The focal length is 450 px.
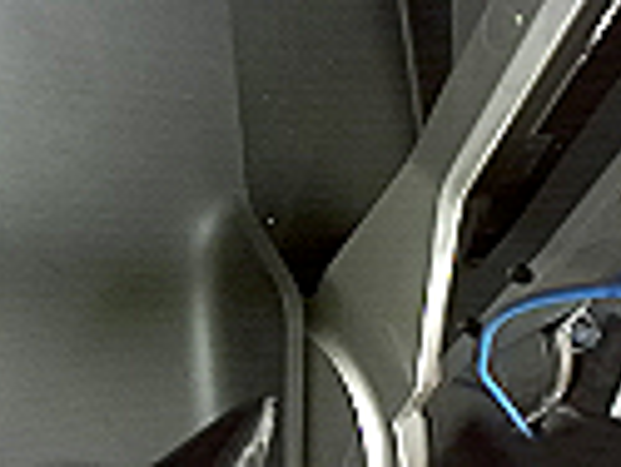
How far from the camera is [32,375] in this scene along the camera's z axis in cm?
19.4

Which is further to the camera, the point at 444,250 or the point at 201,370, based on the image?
the point at 201,370

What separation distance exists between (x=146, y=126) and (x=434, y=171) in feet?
0.445

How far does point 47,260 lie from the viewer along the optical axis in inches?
7.69

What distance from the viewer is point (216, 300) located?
233 millimetres

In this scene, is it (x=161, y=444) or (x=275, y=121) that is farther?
(x=275, y=121)

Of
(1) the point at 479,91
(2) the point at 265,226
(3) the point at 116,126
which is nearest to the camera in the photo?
(1) the point at 479,91

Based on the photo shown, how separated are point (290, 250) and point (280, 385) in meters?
0.097

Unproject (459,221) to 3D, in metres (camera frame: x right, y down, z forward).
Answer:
(0.063, -0.005, 0.186)

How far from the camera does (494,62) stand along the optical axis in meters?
0.163

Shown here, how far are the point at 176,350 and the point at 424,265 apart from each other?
0.436 feet

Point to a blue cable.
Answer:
(489, 350)

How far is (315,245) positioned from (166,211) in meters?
0.116

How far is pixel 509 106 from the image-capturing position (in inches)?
6.49

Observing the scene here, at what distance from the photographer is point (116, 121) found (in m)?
0.208

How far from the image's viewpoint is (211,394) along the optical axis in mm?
240

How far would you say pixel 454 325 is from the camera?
0.608 ft

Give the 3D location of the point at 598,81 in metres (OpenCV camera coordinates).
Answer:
(0.144, -0.076, 0.217)
